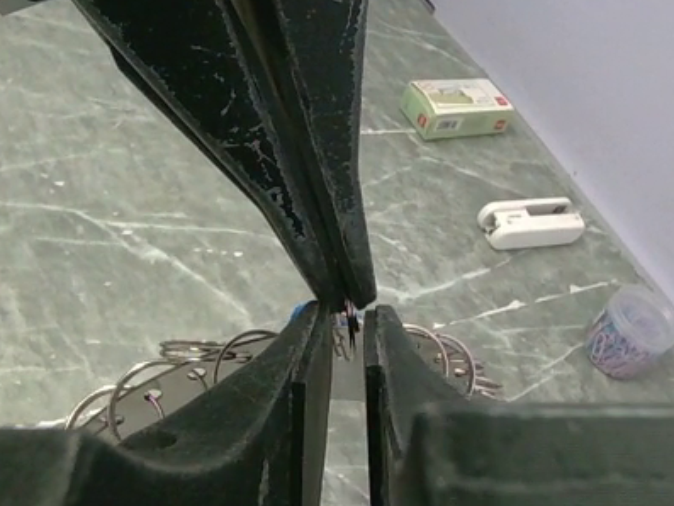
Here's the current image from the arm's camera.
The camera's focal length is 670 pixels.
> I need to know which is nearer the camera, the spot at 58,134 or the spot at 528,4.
spot at 58,134
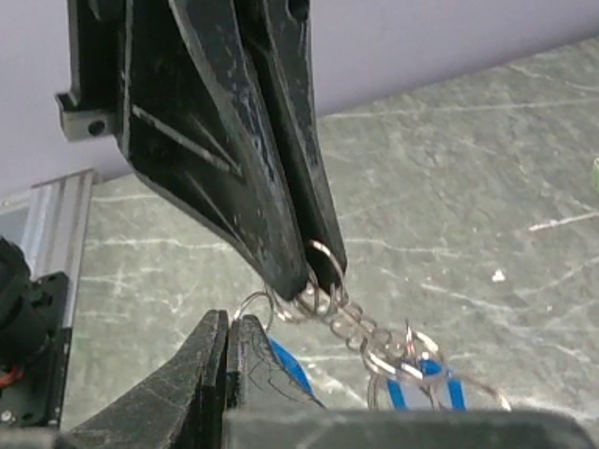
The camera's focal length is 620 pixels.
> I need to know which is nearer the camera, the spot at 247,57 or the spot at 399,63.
spot at 247,57
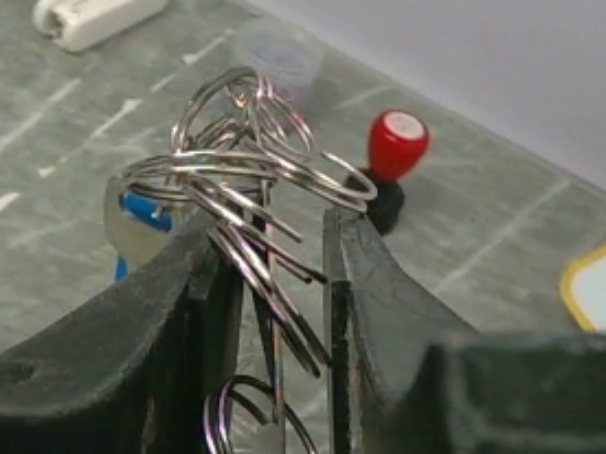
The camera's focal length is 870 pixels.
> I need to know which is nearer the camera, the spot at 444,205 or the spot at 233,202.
spot at 233,202
